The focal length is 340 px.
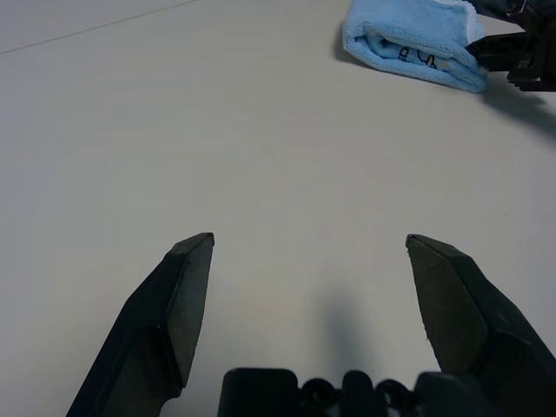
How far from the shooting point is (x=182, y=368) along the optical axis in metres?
0.082

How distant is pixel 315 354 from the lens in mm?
153

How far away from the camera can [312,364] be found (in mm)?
150

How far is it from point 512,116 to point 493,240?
18.7cm

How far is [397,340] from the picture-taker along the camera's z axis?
162 millimetres

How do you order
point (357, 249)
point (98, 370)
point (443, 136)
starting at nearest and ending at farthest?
point (98, 370) → point (357, 249) → point (443, 136)

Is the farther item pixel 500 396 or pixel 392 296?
pixel 392 296

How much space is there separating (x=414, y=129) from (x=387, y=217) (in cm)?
11.6

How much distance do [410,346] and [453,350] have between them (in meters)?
0.082

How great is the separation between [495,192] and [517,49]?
158mm

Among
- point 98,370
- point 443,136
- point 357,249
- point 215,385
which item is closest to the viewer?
point 98,370

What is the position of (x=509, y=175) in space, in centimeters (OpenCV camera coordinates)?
(18.1, -3.0, 26.5)

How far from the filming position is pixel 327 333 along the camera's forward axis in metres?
0.161

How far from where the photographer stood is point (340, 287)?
17.8 centimetres

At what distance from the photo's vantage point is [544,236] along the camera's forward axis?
223 millimetres

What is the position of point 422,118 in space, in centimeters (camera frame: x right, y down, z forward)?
(13.1, -8.5, 30.7)

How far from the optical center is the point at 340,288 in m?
0.177

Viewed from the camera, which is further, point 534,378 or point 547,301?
point 547,301

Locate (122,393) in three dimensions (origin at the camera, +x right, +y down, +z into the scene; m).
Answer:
(-0.029, 0.034, 0.063)

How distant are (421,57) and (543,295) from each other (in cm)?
26.9

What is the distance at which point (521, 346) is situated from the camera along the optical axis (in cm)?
6.9

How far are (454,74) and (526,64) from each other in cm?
6.4

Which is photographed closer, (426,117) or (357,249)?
(357,249)
